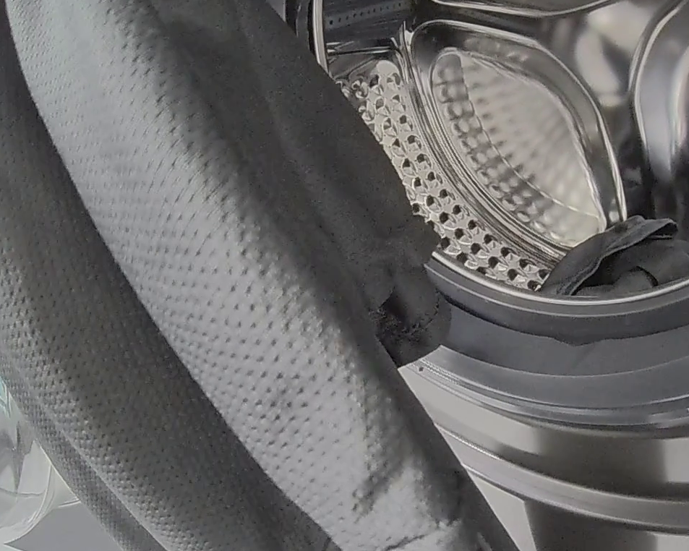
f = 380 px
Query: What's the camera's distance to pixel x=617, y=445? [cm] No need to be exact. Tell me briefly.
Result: The estimated depth of pixel x=617, y=445 from the camera is 13 cm.
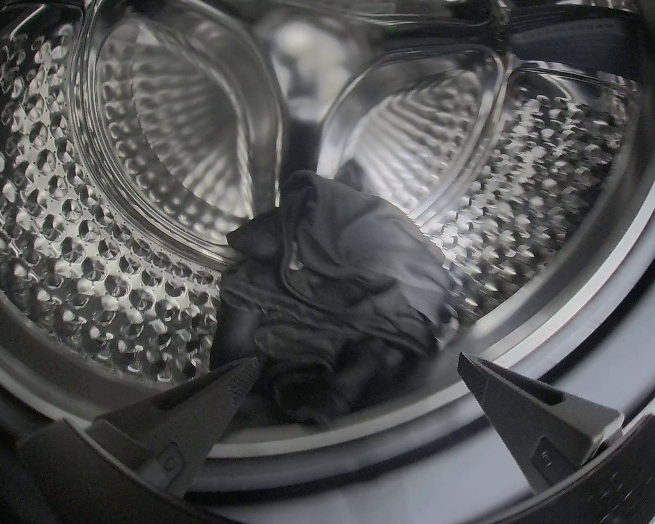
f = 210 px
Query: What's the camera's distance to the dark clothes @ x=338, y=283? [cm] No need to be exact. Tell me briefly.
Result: The estimated depth of the dark clothes @ x=338, y=283 from the camera is 14 cm.
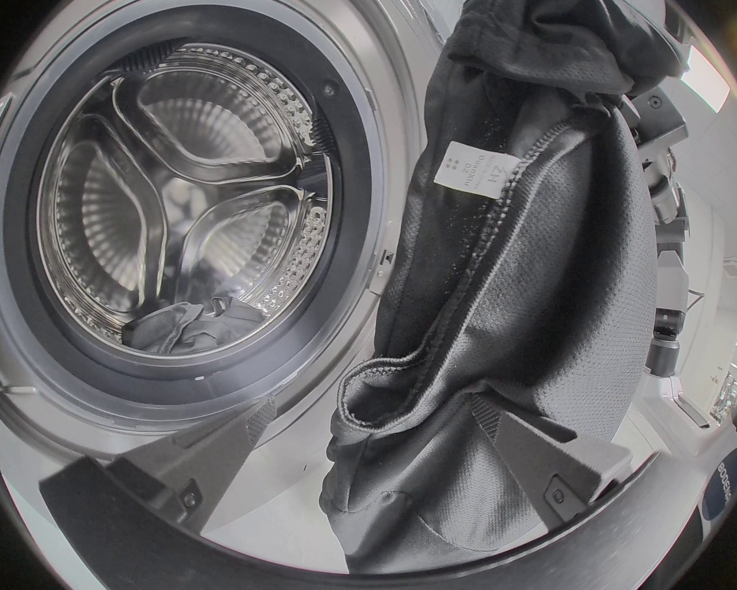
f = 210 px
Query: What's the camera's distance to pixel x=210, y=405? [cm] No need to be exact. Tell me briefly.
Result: The estimated depth of pixel x=210, y=405 from the camera is 14 cm.
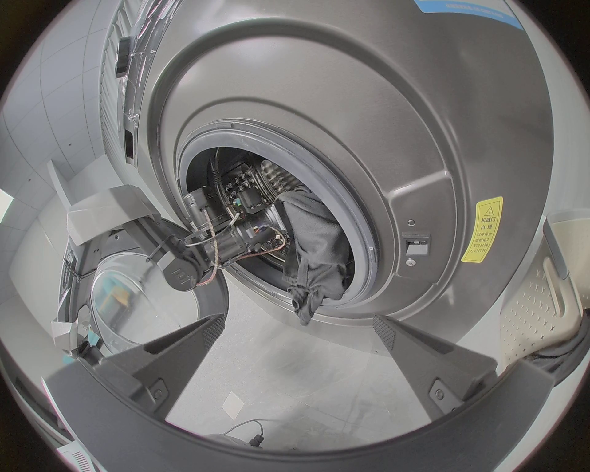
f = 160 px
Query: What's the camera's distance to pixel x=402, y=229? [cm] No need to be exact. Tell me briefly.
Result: The estimated depth of pixel x=402, y=229 from the camera is 11 cm.
